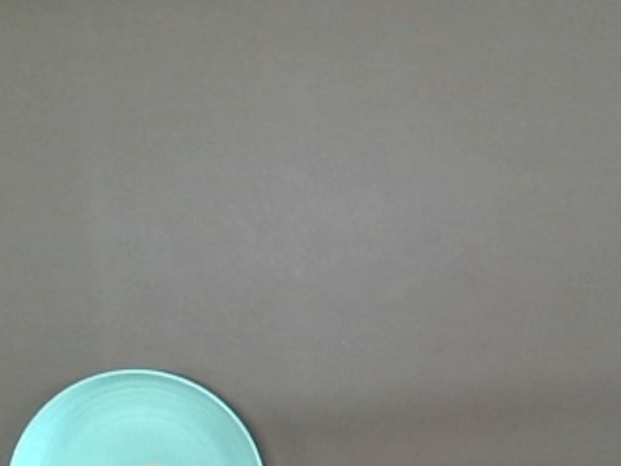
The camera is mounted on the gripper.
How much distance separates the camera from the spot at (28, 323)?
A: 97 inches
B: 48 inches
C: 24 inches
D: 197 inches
C
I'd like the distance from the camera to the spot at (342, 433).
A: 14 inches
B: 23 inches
B
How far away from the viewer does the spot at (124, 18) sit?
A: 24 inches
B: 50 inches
A
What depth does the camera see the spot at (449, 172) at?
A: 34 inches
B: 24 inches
B
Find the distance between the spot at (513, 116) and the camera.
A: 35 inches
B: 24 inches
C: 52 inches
B
